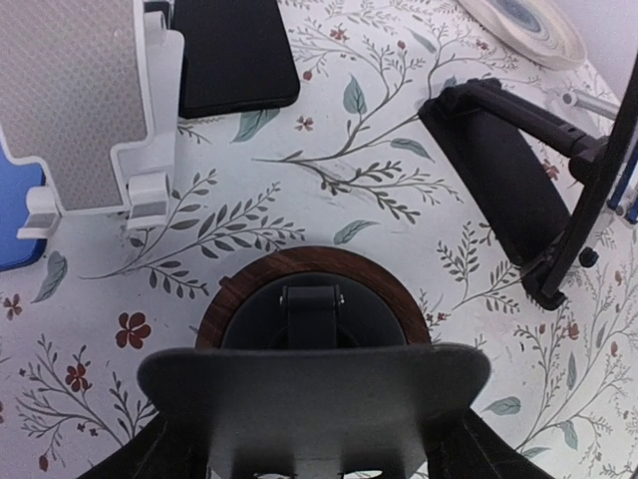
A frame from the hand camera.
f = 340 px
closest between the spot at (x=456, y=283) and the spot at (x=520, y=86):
spot at (x=456, y=283)
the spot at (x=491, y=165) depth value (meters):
0.186
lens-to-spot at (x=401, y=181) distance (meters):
0.175
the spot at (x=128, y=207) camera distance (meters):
0.123
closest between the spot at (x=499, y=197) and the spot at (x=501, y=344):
spot at (x=501, y=344)
